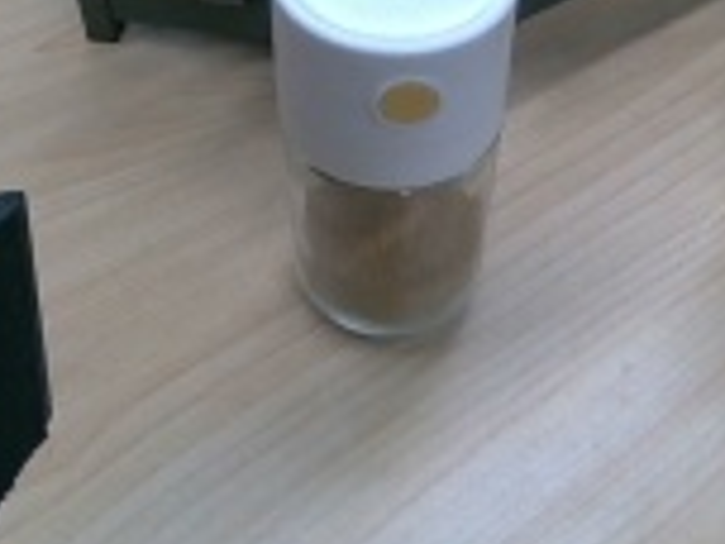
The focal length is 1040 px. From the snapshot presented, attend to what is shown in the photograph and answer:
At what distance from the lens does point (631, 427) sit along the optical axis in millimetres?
339

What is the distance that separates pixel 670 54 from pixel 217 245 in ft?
0.72

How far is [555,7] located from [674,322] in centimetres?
17.5

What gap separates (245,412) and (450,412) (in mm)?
66

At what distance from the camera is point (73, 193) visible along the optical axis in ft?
1.29

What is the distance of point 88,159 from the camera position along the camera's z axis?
1.324 ft

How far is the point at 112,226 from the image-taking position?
384 millimetres

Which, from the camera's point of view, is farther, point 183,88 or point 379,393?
point 183,88

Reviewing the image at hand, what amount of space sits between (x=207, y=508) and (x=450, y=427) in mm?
79

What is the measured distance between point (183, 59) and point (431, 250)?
0.614 ft

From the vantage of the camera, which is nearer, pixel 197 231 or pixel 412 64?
pixel 412 64

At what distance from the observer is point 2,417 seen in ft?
0.30

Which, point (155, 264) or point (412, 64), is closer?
point (412, 64)

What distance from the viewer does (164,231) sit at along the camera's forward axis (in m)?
0.38

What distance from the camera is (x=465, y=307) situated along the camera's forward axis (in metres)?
0.37

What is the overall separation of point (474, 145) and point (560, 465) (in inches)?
4.57

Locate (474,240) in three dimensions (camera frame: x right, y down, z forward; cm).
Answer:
(3.4, -1.0, 31.6)

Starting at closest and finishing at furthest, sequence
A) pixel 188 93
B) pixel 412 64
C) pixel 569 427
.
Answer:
pixel 412 64 < pixel 569 427 < pixel 188 93

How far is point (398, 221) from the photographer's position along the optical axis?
0.939 feet

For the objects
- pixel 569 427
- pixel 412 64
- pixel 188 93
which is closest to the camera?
pixel 412 64

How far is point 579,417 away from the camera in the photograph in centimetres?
34.0

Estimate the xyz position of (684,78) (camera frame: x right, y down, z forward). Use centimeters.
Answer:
(14.0, -8.4, 44.1)

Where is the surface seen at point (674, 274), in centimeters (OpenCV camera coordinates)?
(11.4, 0.1, 37.7)
